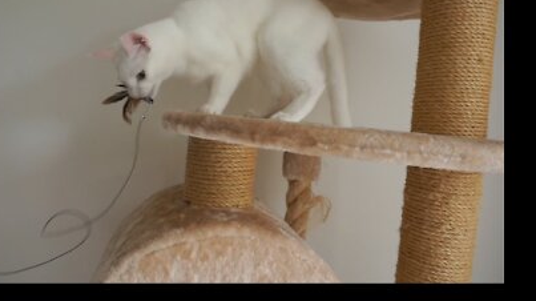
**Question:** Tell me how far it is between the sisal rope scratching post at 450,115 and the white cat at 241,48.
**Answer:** 0.301m

